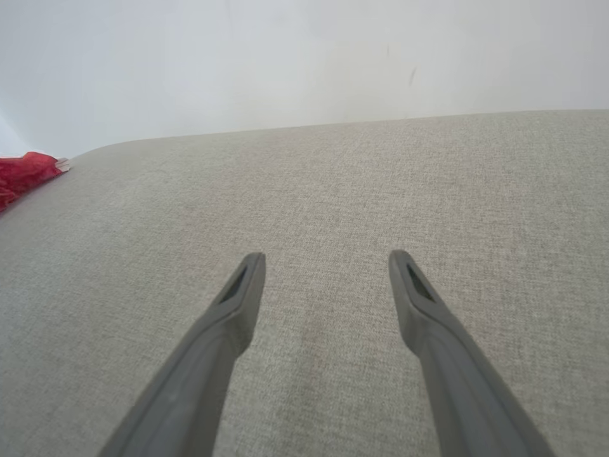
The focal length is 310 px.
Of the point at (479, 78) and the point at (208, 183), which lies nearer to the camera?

point at (208, 183)

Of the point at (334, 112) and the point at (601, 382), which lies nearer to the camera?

point at (601, 382)

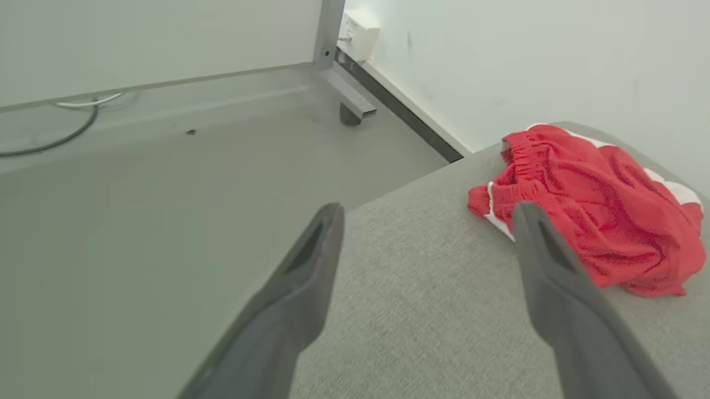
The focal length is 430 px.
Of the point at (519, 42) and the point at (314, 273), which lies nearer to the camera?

point at (314, 273)

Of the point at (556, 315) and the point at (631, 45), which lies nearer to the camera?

point at (556, 315)

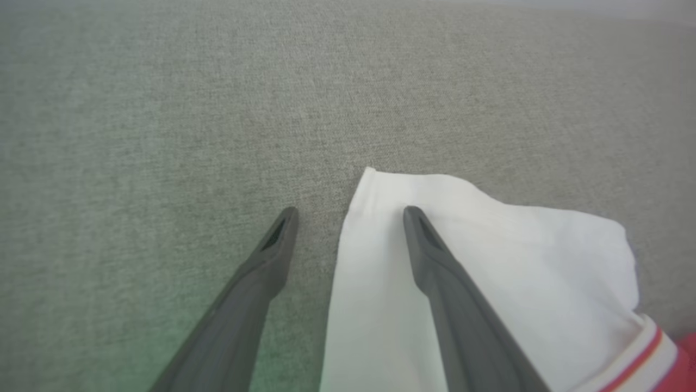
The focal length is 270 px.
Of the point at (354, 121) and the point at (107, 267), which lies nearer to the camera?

point at (107, 267)

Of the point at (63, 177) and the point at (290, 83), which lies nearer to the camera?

point at (63, 177)

